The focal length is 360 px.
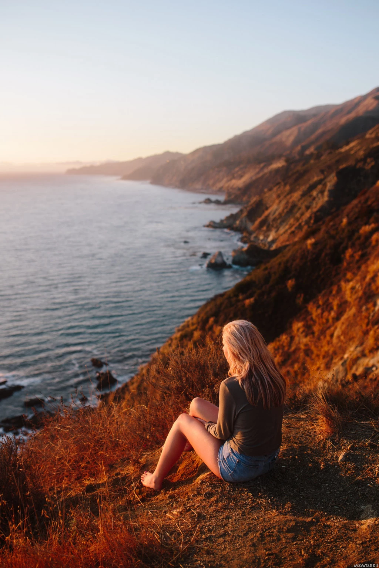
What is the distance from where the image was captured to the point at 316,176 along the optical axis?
49750 mm

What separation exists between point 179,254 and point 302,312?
30.8 m

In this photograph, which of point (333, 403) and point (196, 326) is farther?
point (196, 326)

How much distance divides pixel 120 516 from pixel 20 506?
1018 millimetres

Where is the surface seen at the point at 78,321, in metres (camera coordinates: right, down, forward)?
(-8.09, 2.71, 26.14)

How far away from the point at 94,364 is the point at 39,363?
10.5 feet

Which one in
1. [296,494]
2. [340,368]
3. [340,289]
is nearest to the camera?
[296,494]

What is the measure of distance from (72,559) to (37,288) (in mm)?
33015

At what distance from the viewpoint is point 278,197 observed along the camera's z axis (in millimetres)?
55281

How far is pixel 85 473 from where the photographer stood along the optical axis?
451 cm

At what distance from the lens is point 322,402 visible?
4.46 m

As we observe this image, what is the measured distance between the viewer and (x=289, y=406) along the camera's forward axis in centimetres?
517

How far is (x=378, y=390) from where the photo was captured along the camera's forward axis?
4.88 meters

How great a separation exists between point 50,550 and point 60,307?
27.6 m

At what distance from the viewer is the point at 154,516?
3.17 meters

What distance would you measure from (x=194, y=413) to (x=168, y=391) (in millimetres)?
1492

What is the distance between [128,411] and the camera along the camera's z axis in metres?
5.76

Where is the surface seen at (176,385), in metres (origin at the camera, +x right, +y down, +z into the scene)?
(-0.18, 1.45, 5.10)

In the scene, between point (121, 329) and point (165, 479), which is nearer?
point (165, 479)

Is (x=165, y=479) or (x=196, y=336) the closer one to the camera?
(x=165, y=479)

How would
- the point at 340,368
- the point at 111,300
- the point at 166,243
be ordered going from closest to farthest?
1. the point at 340,368
2. the point at 111,300
3. the point at 166,243

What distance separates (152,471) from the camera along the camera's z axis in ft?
13.6

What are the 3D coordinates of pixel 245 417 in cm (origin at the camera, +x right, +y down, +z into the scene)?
(47, 113, 303)
